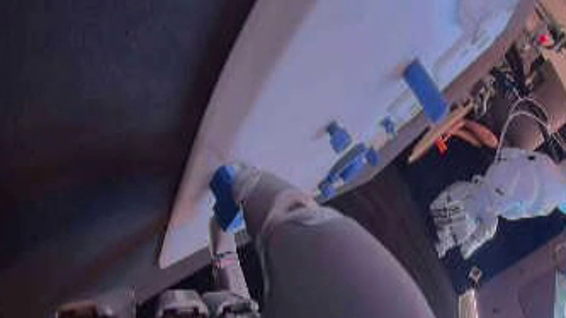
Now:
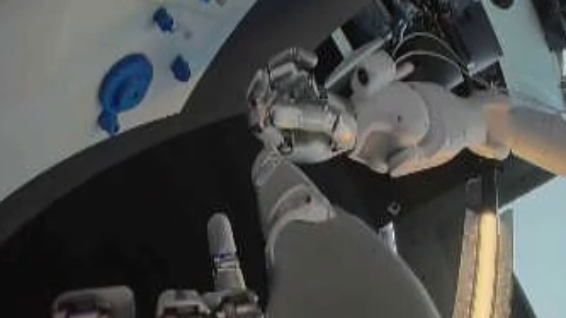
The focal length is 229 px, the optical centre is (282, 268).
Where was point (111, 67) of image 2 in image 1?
[347, 151]
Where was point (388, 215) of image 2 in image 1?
[469, 281]
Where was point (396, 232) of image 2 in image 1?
[478, 299]
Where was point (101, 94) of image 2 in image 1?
[332, 168]
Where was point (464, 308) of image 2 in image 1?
out of view
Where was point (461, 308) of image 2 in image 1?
out of view
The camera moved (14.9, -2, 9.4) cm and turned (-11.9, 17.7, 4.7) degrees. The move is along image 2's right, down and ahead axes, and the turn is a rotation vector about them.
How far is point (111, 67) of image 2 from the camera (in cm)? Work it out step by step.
Match in image 1: (347, 151)
Lens distortion: too large to triangulate
Estimated depth ≈ 14.7 cm
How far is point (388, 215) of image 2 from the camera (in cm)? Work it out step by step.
Match in image 1: (469, 281)
Lens distortion: too large to triangulate
Estimated depth ≈ 279.0 cm
